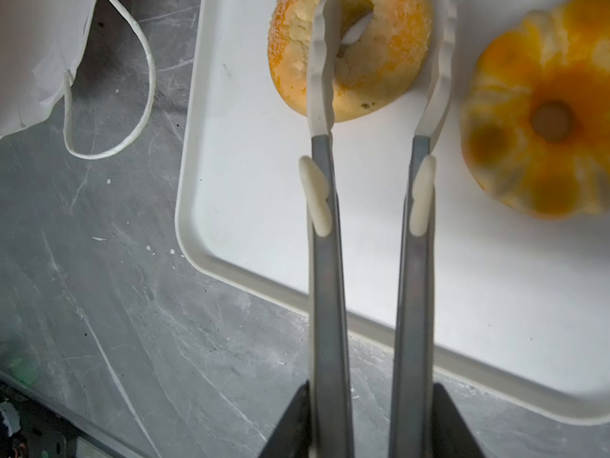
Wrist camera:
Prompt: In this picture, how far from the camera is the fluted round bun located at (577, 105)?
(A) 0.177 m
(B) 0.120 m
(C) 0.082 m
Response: B

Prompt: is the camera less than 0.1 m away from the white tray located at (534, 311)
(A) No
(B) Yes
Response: A

